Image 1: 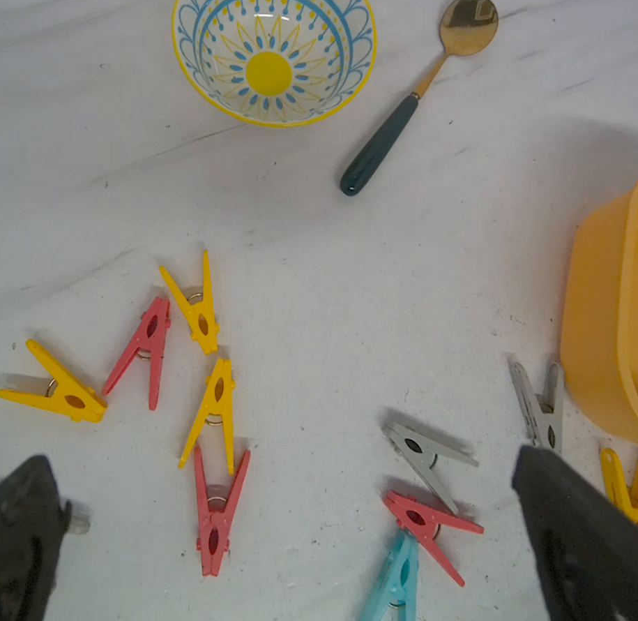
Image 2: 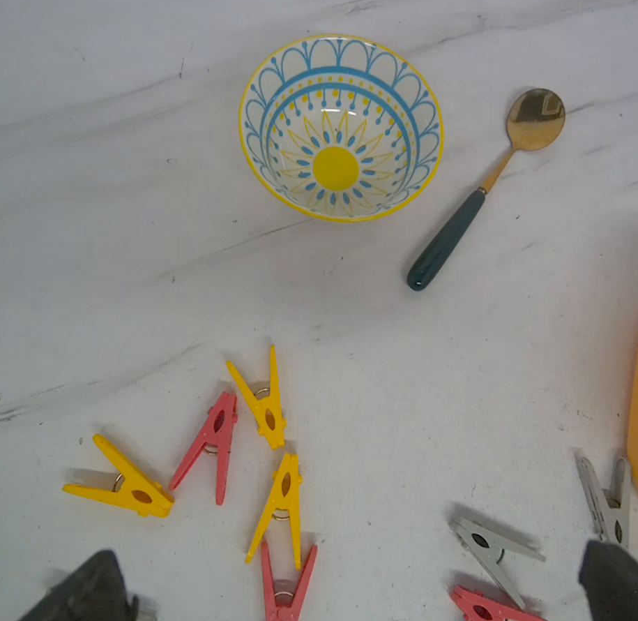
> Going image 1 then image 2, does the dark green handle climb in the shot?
no
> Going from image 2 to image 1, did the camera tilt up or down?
down
